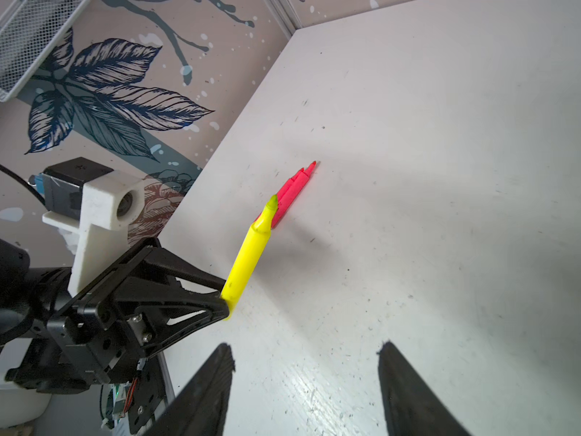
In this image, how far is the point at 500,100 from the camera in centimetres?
24.4

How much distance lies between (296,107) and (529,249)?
0.426m

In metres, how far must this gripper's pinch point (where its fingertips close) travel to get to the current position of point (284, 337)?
0.215

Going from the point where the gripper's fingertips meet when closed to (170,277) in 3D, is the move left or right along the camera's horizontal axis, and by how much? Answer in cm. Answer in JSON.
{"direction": "left", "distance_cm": 10.9}

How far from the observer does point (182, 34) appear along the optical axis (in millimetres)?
580

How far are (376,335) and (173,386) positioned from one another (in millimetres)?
321

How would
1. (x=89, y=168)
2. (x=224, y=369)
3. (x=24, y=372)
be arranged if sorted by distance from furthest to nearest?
(x=24, y=372)
(x=89, y=168)
(x=224, y=369)

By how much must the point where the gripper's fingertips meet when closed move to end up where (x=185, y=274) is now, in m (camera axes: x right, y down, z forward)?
(-0.093, -0.004, 0.120)

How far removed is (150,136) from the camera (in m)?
0.615

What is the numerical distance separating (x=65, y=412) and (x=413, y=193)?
30.47 inches

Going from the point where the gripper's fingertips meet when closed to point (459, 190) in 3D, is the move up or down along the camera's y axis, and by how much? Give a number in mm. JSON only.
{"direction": "up", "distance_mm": 75}

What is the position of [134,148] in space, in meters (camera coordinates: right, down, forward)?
(-0.371, -0.155, 0.608)

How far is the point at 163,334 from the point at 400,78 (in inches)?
16.20

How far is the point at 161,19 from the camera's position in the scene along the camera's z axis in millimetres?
550

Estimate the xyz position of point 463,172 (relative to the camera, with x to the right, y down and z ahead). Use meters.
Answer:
(0.178, -0.043, 0.240)

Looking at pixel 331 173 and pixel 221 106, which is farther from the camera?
pixel 221 106

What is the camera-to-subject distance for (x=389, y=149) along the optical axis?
1.012ft

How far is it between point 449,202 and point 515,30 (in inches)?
8.56

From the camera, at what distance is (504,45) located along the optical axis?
26.6 cm

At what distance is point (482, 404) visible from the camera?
6.62 inches

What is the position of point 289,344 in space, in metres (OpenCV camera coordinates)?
(0.000, 0.136, 0.285)

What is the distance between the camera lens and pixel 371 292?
250 mm

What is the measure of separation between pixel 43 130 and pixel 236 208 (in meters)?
0.416

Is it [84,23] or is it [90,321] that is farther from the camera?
[84,23]

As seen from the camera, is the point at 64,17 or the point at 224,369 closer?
the point at 224,369

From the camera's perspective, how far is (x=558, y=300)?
164 millimetres

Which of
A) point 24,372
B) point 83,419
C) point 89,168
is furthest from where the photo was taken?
point 83,419
